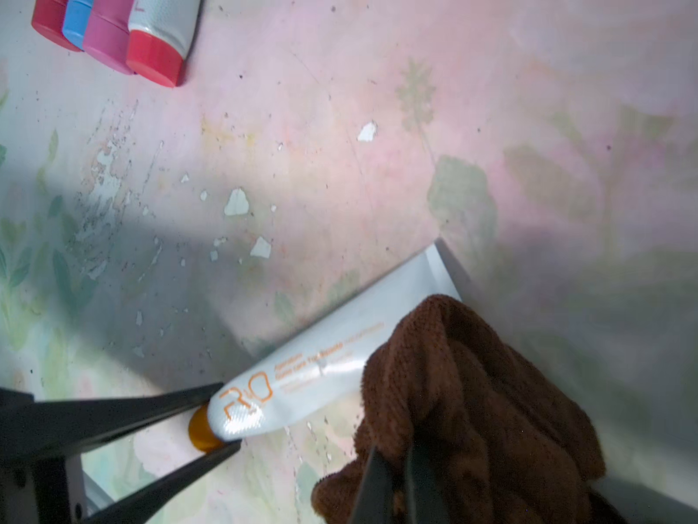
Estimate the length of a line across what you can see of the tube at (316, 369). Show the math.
Physical span ≈ 15.4 cm
Edge pixels: (217, 436), (450, 279)
Span in the image = √((450 - 217)² + (436 - 279)²) = 281 px
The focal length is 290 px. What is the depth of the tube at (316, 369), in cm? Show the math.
Distance from the camera = focal length × physical span / span in the image = 290 × 15.4 / 281 = 15.9 cm
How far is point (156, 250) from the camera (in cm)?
22.9
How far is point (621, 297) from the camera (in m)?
0.124
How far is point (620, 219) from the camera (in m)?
0.124
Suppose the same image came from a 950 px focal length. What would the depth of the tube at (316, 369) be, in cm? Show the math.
Distance from the camera = focal length × physical span / span in the image = 950 × 15.4 / 281 = 52.1 cm
